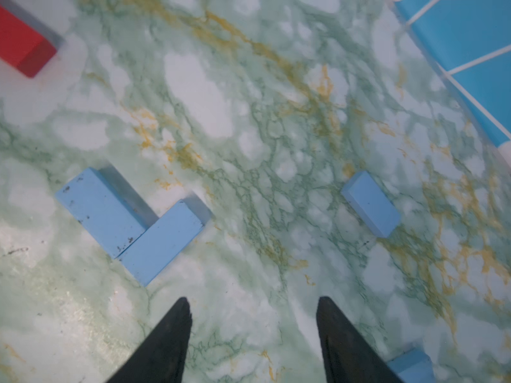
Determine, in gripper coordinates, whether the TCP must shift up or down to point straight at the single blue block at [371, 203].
down

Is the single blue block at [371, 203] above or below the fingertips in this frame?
above

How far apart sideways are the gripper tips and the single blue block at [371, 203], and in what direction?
0.120 metres to the right

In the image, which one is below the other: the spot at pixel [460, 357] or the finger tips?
the spot at pixel [460, 357]

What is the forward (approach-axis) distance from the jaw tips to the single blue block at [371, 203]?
0.123 metres

